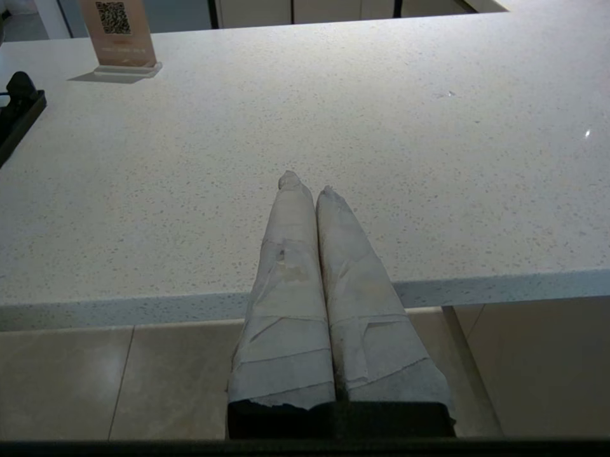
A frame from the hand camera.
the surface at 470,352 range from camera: 123.9 centimeters
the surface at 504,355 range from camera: 103.3 centimeters
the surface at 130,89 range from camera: 58.8 centimeters
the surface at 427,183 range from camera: 44.1 centimeters
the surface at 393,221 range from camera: 40.1 centimeters
